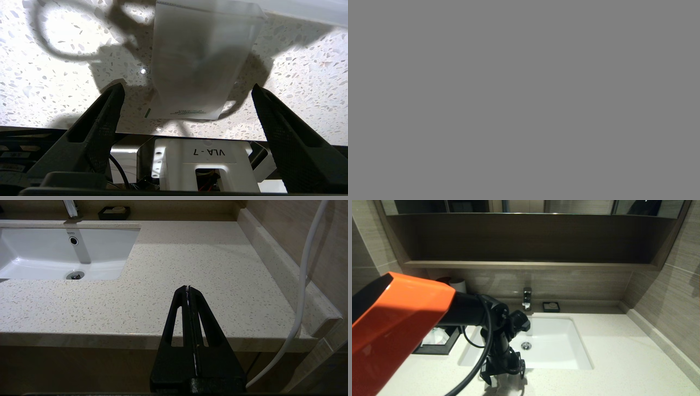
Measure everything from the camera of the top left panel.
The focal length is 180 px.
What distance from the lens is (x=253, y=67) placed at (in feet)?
0.438

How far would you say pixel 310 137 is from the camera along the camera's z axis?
0.091 meters

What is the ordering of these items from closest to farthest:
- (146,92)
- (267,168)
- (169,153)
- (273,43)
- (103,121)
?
(103,121) < (273,43) < (146,92) < (169,153) < (267,168)

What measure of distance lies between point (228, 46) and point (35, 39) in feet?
0.411

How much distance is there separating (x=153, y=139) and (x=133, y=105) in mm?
200

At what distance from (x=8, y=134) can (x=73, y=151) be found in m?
0.316

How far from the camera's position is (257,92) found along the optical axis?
0.131 m

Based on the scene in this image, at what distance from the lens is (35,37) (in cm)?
11.3

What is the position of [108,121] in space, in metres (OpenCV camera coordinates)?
(-0.039, 0.012, 0.107)

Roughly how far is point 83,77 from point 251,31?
122 mm

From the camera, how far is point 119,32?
0.365 feet

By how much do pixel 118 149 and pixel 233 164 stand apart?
20.8 cm

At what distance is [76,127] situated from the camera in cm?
9.1

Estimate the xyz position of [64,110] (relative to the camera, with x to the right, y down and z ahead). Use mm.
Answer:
(-95, 8, 154)

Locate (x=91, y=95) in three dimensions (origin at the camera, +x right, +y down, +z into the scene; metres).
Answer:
(-0.067, -0.004, 0.145)

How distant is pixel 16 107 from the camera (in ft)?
0.485

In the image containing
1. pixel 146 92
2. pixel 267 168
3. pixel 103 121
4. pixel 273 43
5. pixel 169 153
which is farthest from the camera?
pixel 267 168

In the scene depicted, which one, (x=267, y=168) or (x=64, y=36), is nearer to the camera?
(x=64, y=36)

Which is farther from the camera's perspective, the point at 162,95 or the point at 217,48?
the point at 162,95

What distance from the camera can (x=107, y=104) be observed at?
0.107m

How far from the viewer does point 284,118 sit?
0.338 ft

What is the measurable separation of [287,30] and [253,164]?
34.7 cm
